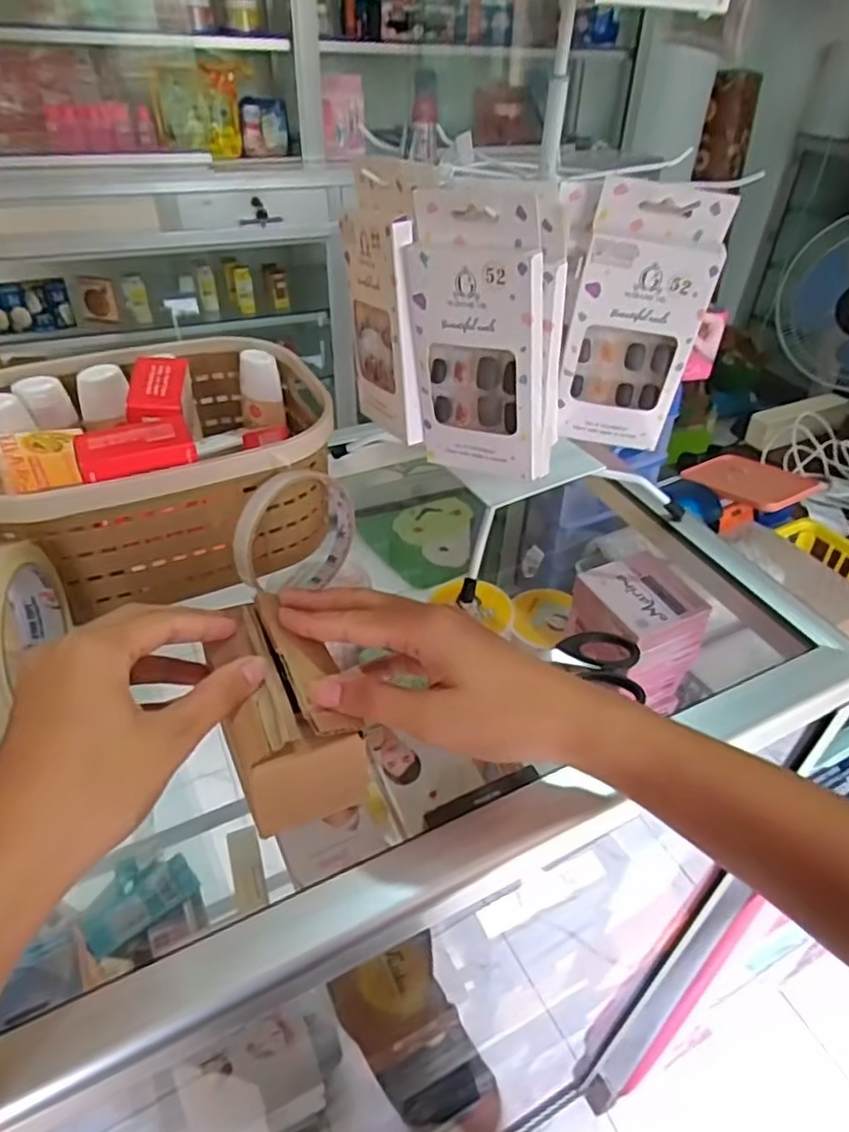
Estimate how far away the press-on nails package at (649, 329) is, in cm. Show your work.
Edges: (674, 182), (607, 447)
True span ≈ 15.1 cm
Span in pixels = √((674 - 607)² + (447 - 182)²) = 273 px
Focal length ≈ 690 px
Depth = focal length × true span / span in pixels = 690 × 15.1 / 273 = 38.2 cm
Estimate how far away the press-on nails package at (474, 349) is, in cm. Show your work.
Edges: (471, 182), (478, 473)
True span ≈ 15.1 cm
Span in pixels = √((478 - 471)² + (473 - 182)²) = 291 px
Depth = focal length × true span / span in pixels = 690 × 15.1 / 291 = 35.8 cm
